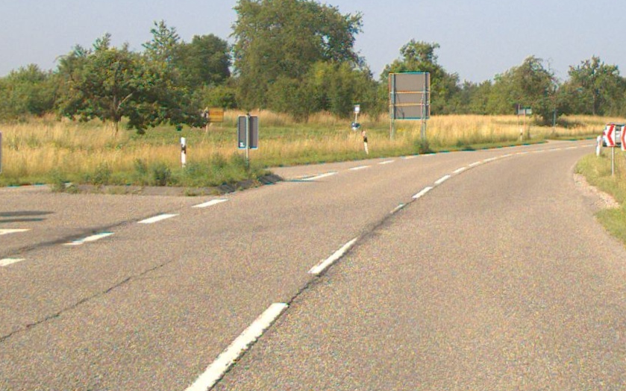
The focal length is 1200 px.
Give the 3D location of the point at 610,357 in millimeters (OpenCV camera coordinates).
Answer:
(1970, 1032, 7912)

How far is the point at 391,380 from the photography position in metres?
7.34

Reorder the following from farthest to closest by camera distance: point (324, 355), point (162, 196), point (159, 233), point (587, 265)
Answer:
point (162, 196), point (159, 233), point (587, 265), point (324, 355)

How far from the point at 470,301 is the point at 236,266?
3.53 metres

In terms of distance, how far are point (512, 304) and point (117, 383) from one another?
4.10 metres

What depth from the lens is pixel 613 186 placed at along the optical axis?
27.3 meters

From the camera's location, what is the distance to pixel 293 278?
1207cm

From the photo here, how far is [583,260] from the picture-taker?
45.1 feet

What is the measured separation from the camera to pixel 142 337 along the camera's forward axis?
8885 mm

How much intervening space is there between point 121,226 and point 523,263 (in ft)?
22.5

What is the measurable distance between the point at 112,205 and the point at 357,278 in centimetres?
1122

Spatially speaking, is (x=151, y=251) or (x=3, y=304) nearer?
(x=3, y=304)

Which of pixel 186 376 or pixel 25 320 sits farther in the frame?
pixel 25 320

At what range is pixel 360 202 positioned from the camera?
23.5 meters

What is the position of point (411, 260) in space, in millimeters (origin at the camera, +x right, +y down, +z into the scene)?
(1117, 700, 13706)

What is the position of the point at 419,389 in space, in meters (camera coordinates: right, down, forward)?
(0.63, 1.09, 7.16)

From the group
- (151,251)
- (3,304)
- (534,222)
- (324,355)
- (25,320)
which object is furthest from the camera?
(534,222)

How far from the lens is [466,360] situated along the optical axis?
25.9 ft

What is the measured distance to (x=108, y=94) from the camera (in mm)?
56738

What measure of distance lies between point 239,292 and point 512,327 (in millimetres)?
3030

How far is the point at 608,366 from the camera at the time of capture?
7.65m

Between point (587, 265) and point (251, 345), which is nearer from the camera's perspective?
point (251, 345)

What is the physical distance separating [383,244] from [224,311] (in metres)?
5.73
